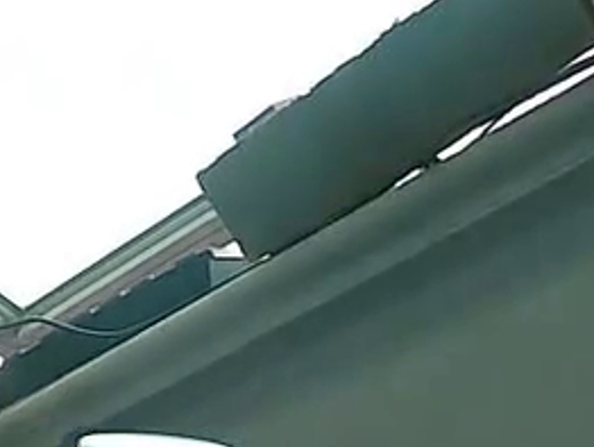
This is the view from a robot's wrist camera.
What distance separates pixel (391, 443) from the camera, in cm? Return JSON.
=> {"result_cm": 48.8}
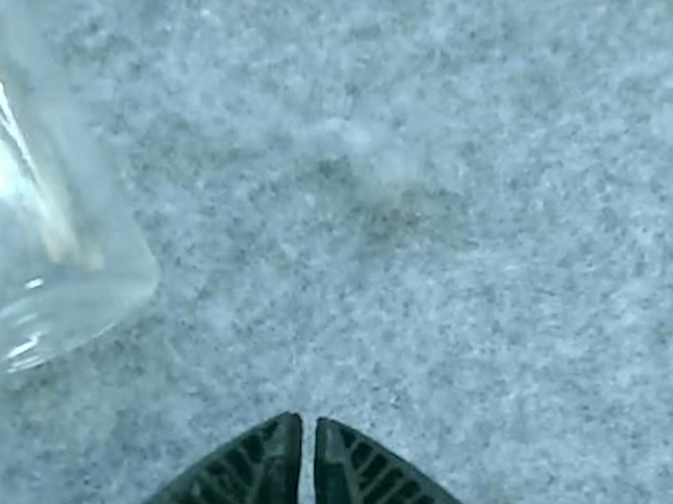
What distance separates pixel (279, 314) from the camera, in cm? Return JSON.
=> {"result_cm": 13.9}
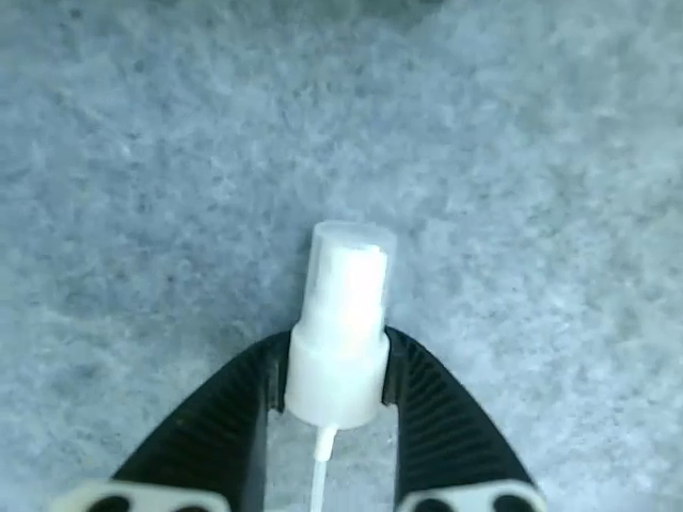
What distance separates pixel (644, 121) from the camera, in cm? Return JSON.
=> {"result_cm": 10.4}
